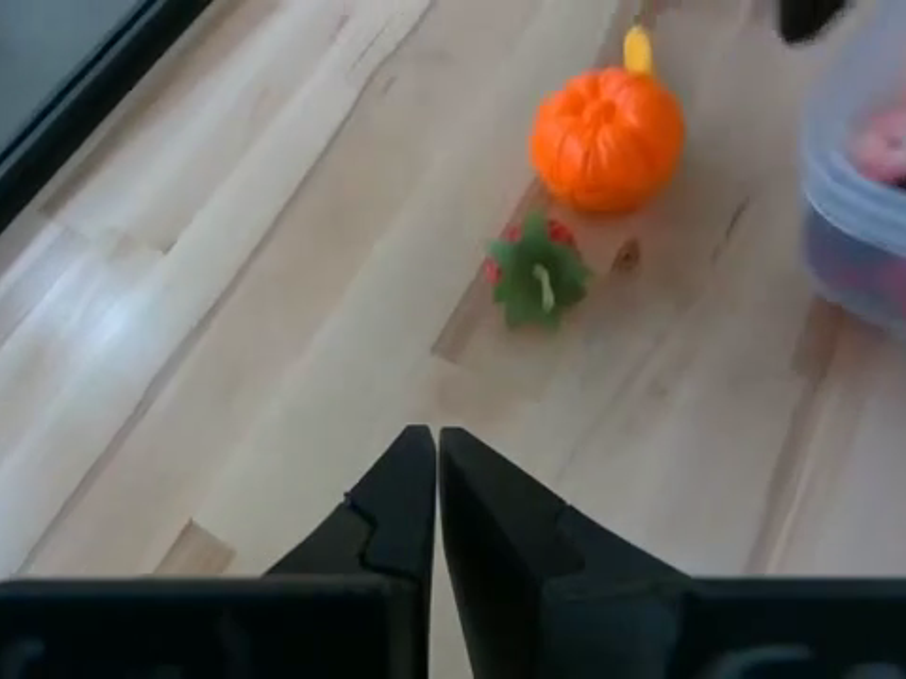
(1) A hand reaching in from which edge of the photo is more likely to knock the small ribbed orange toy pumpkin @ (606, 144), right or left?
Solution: right
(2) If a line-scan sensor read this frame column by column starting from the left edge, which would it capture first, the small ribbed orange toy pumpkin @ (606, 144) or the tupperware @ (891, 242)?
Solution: the small ribbed orange toy pumpkin
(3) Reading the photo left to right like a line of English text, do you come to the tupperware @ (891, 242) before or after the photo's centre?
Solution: after
